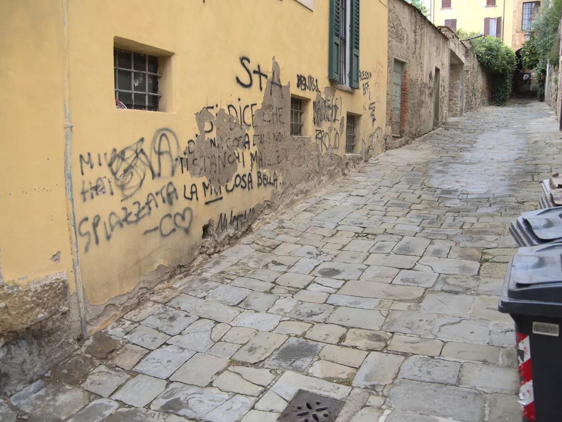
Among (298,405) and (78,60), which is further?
(78,60)

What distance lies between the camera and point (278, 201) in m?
7.02

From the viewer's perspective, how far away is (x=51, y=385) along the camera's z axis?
3335 millimetres

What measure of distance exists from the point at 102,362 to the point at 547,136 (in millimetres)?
13105

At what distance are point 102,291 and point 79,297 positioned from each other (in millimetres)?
259

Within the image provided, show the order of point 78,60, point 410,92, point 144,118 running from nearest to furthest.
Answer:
point 78,60 → point 144,118 → point 410,92

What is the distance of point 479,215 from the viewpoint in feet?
22.3

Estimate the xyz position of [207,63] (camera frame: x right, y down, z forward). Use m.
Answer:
(-0.80, -1.61, 5.23)

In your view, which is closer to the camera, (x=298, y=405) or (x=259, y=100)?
(x=298, y=405)

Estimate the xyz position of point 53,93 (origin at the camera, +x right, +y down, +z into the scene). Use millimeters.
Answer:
(-1646, -847, 3476)

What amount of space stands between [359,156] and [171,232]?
6.02 meters

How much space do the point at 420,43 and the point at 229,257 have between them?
10.5 metres

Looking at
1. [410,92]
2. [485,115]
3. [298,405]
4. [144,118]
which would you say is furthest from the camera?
[485,115]

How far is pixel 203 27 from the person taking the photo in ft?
16.9

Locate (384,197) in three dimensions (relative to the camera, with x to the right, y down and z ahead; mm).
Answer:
(1745, -223, 8031)

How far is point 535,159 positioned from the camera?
10052 millimetres

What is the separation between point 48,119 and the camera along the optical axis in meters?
3.45

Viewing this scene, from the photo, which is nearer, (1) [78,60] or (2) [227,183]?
(1) [78,60]

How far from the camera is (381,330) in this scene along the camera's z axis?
3934mm

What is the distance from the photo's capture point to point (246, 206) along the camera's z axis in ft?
20.3

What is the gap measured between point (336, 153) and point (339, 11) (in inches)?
101

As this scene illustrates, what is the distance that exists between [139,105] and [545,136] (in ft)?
39.2

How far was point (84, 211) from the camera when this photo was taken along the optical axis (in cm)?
380
